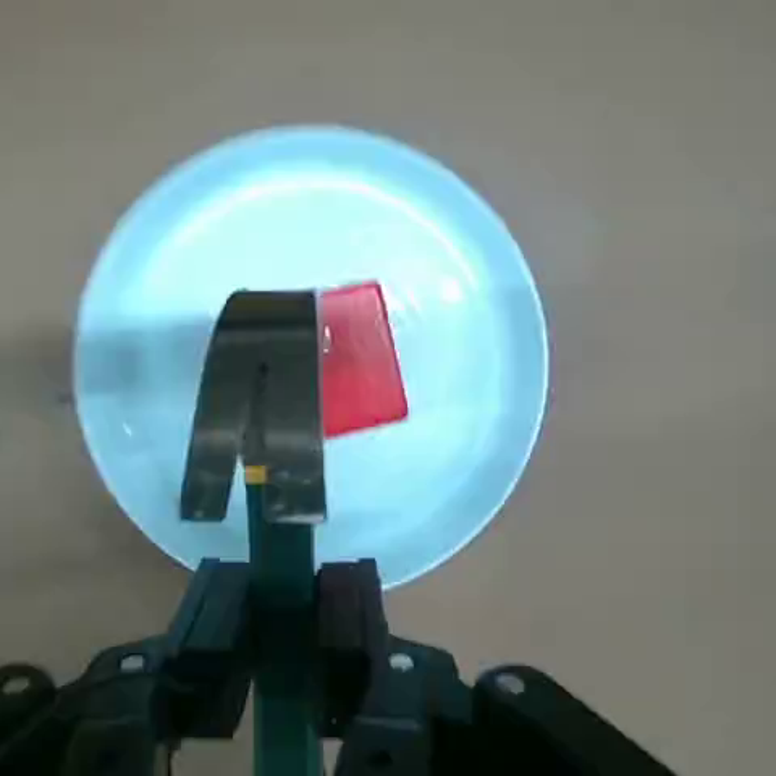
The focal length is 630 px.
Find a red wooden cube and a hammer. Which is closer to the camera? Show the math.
Red wooden cube: pixel (359, 359), depth ≈ 21.9 cm
Hammer: pixel (283, 550), depth ≈ 12.3 cm
Depths: 12.3 < 21.9
Closer to the camera: hammer
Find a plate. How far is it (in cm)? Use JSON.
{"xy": [453, 453], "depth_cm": 27.4}
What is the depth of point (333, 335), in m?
0.217
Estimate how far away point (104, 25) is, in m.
0.248
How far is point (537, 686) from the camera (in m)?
0.096
